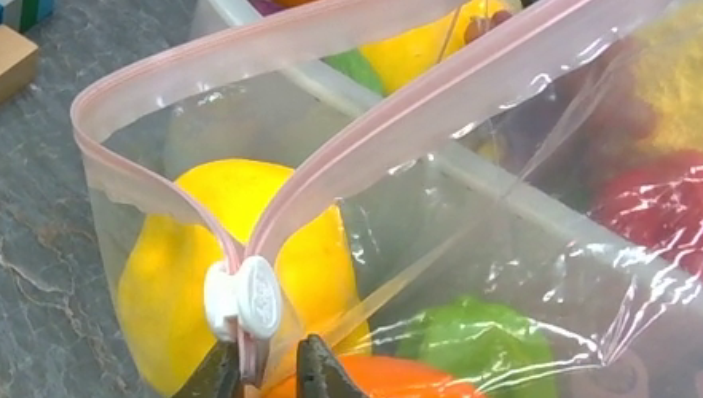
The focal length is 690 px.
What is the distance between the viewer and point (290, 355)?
0.450 feet

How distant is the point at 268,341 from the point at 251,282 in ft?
0.045

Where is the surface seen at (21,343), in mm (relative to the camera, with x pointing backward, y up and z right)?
(-286, -63, -146)

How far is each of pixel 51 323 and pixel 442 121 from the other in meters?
0.233

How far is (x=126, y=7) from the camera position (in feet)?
1.551

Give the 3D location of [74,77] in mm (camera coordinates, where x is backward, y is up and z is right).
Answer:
(-407, 73, -167)

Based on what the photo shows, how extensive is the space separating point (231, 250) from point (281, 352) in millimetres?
23

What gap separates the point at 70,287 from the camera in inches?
12.41

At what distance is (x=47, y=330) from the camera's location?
0.971 feet

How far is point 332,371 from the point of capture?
115mm

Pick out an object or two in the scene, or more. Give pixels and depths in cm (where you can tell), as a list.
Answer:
- green pepper (498, 355)
- white slider (243, 296): 12.7 cm
- yellow lemon (164, 268)

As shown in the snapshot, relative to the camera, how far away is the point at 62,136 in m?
0.374

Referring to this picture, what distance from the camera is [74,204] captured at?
1.137ft

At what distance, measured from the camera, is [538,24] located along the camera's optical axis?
0.140 meters
